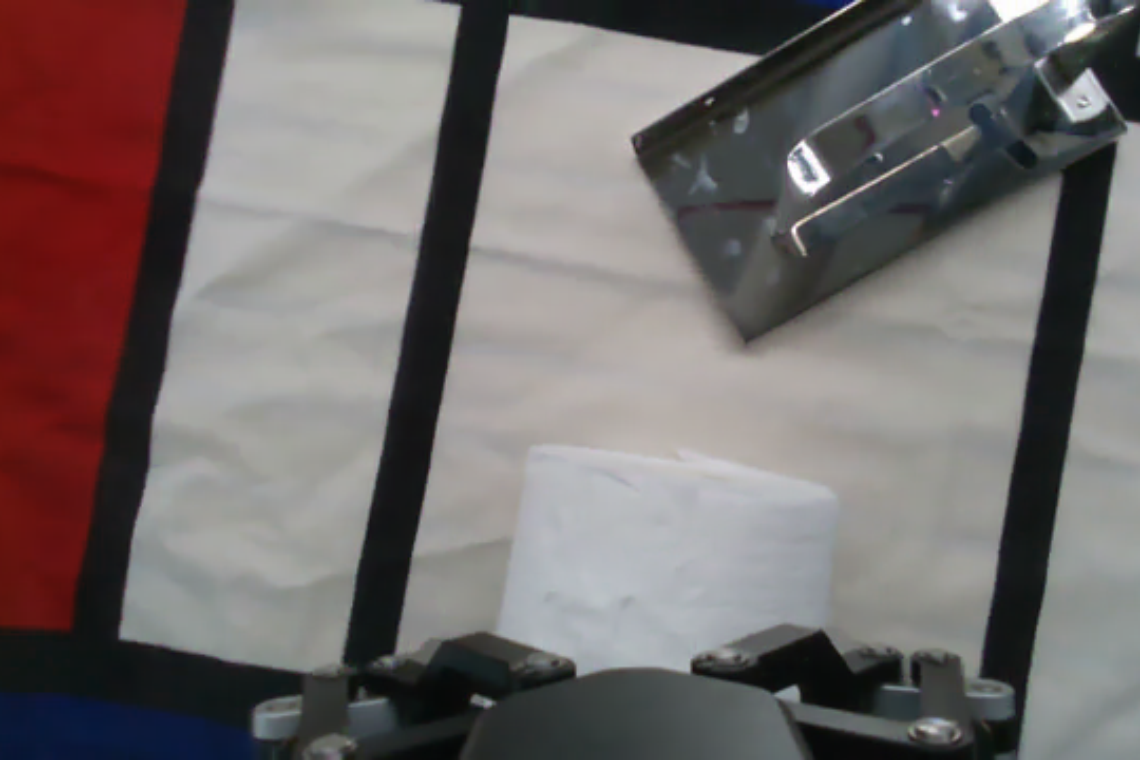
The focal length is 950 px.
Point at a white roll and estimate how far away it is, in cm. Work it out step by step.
Pixel: (670, 549)
Edge pixels: (511, 555), (829, 575)
Span in pixels = √((829 - 511)² + (575 - 555)²) = 319 px
Physical span ≈ 11.0 cm
Distance = focal length · physical span / span in pixels = 950 · 11.0 / 319 = 32.8 cm
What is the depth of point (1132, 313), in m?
0.408
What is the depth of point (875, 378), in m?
0.409
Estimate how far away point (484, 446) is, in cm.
41.0
